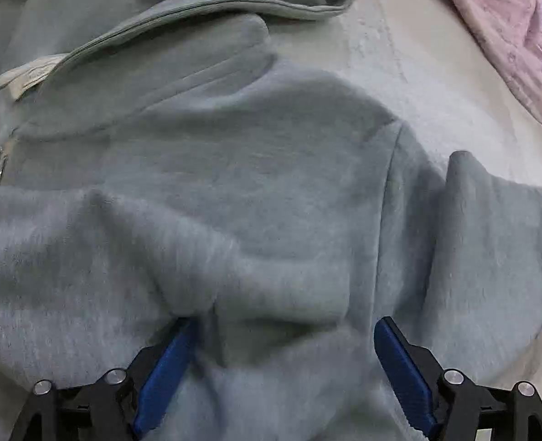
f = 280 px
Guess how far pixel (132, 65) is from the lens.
0.106 metres.
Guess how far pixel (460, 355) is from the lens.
0.116 metres.
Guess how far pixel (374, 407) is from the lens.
0.108 metres.
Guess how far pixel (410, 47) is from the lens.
0.184 metres.
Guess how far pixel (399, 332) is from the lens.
0.093 metres.
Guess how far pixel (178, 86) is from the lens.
0.112 metres.
